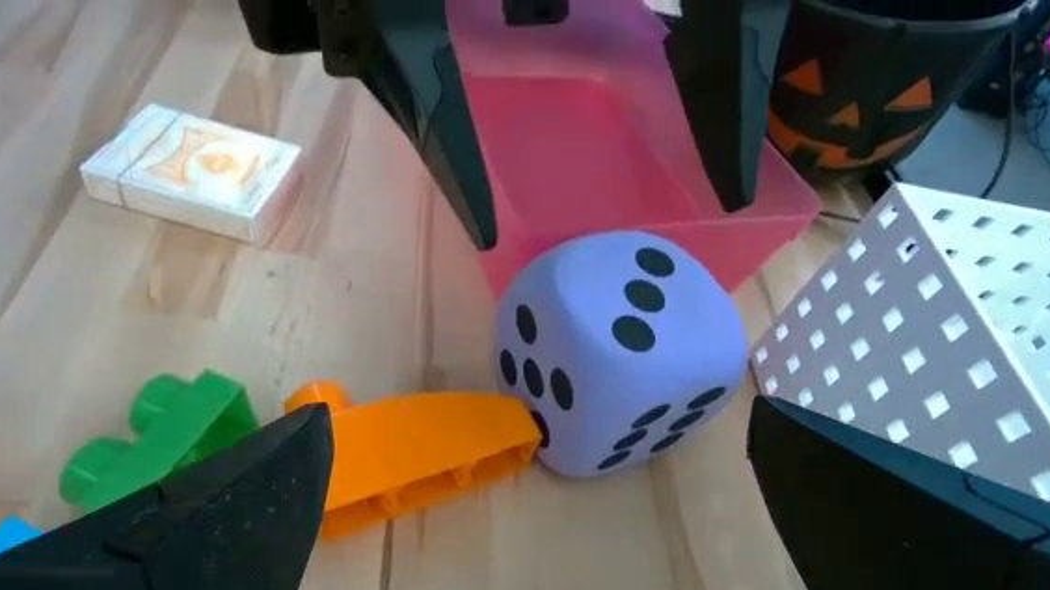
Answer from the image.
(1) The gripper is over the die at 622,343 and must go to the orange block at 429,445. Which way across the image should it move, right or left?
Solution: Left
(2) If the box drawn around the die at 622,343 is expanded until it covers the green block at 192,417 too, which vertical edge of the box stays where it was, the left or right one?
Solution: Right
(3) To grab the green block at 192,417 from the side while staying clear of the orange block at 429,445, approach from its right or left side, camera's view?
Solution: Left
